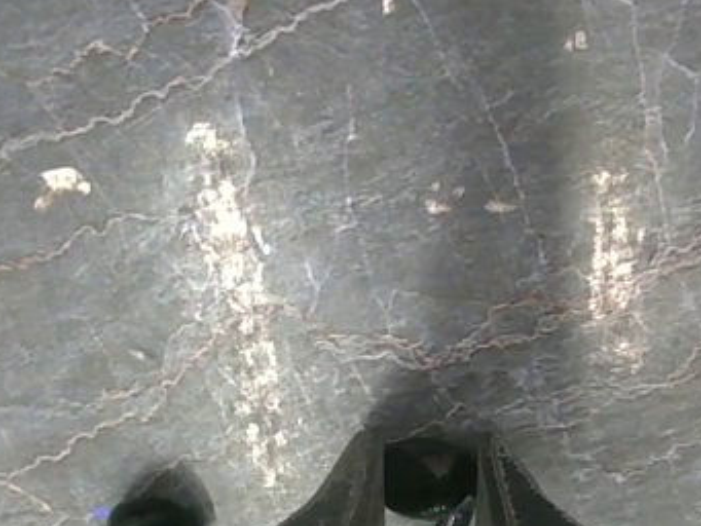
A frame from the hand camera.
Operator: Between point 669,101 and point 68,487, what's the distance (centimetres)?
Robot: The distance is about 13.4 cm.
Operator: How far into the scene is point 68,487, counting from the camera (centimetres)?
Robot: It's roughly 16.3 cm from the lens.
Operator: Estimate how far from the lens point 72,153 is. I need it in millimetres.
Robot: 145 mm from the camera.
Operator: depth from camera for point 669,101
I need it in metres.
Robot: That's 0.127 m.
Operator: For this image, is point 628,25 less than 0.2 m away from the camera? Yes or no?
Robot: Yes
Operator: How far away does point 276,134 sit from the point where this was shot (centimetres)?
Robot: Looks like 13.9 cm.
